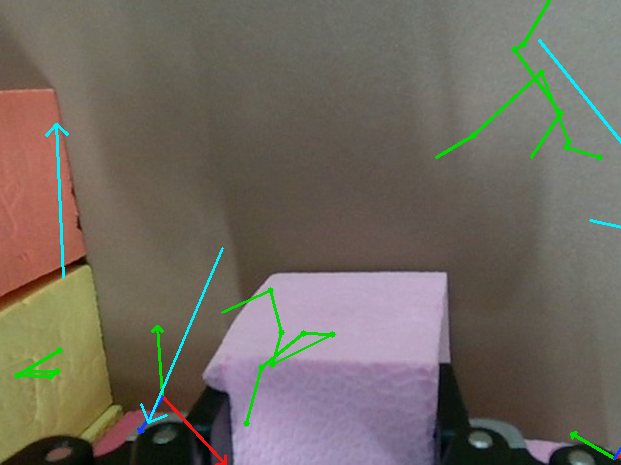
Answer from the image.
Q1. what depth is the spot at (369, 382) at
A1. About 5.2 in

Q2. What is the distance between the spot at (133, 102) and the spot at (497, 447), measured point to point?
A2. About 6.1 in

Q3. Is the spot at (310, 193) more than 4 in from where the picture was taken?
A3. Yes

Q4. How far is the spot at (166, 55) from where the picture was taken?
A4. About 7.2 in

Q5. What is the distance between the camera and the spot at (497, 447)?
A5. About 4.4 in

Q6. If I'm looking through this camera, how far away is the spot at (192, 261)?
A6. About 8.0 in

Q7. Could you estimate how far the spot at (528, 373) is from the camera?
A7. About 7.2 in

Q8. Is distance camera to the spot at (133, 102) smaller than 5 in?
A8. No

